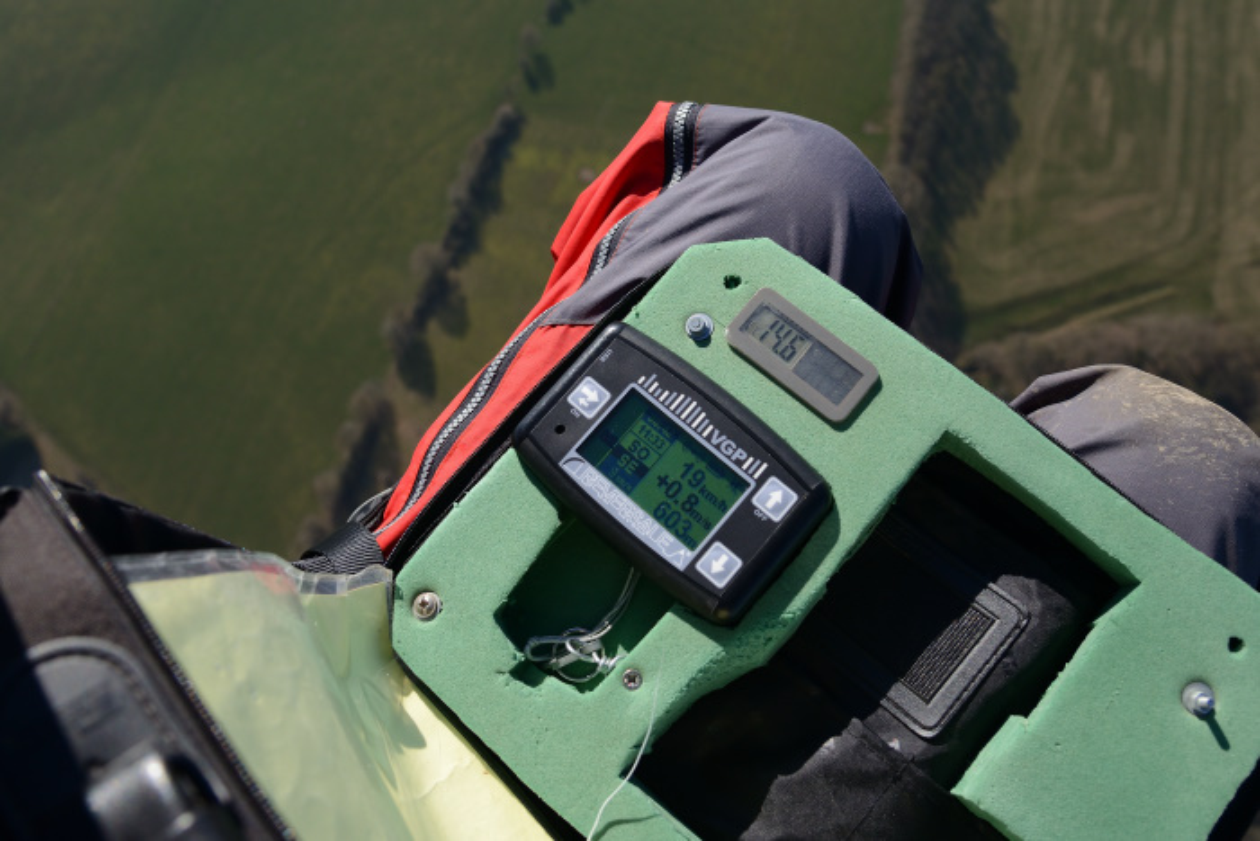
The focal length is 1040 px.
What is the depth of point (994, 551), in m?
0.39
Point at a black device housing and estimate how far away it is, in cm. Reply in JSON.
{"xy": [683, 407], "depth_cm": 38.1}
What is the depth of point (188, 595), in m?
0.29
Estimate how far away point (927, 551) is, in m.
0.39
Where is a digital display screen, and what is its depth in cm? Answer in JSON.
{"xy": [663, 469], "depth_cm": 38.0}
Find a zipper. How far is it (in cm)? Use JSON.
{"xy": [495, 366], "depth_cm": 47.7}
